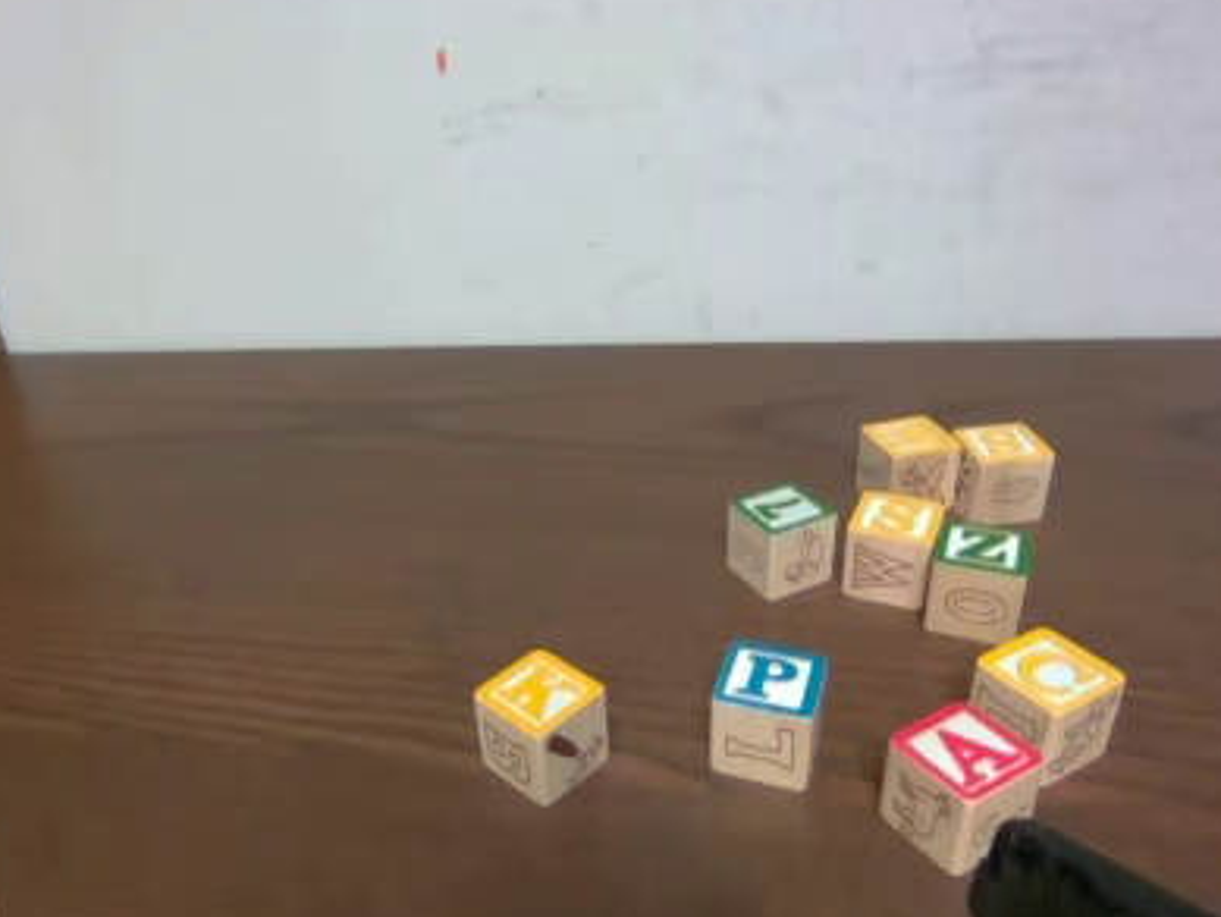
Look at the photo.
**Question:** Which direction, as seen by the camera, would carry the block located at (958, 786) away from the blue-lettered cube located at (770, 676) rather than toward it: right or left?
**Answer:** right

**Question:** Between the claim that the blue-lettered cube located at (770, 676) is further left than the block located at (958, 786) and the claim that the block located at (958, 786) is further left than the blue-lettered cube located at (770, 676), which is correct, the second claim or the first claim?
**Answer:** the first claim

